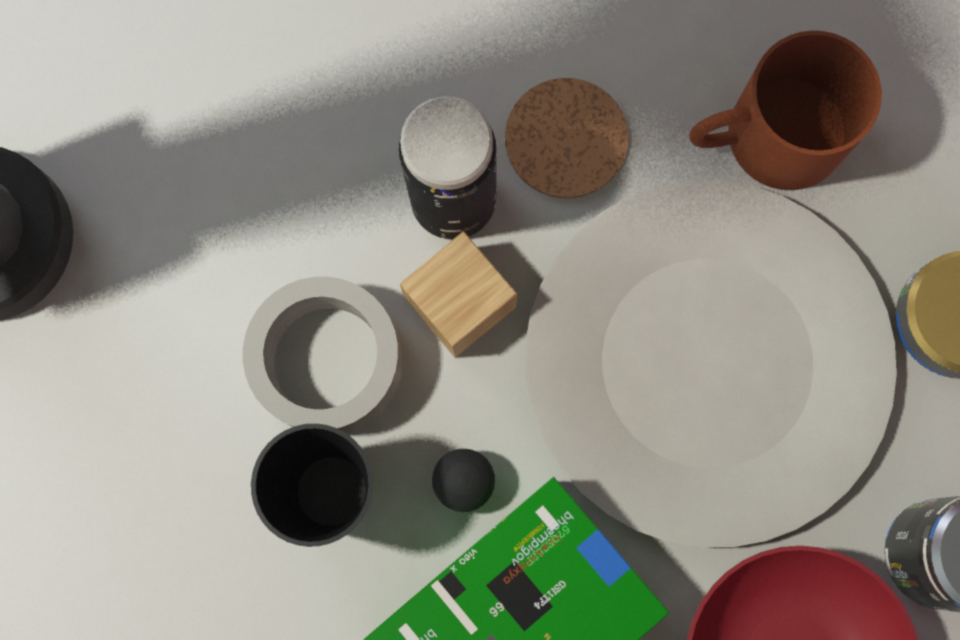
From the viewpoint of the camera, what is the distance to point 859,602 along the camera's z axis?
91.0 centimetres

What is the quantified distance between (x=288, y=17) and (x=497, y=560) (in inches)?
16.67

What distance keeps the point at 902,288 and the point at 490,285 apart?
29.2cm

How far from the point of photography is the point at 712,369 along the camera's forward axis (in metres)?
0.951

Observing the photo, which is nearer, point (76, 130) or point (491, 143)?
point (491, 143)

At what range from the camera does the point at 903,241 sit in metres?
0.969

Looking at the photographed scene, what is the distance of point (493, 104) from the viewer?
0.988m

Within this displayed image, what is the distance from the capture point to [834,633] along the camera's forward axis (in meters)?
0.921

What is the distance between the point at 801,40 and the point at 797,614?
0.384 metres

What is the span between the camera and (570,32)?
3.269 feet

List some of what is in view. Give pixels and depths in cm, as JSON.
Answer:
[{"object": "plate", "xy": [710, 363], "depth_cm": 95.2}, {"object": "block", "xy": [459, 294], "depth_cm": 90.9}]

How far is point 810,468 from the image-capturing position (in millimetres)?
932

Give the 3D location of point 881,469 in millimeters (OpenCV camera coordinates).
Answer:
(276, 103, 943)

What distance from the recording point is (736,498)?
3.051 feet

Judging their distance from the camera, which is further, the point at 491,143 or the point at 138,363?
the point at 138,363

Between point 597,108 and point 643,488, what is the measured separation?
0.894 ft

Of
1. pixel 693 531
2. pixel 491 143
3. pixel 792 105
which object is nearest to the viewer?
pixel 491 143

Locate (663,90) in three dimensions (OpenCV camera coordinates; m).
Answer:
(0.132, -0.166, 0.989)
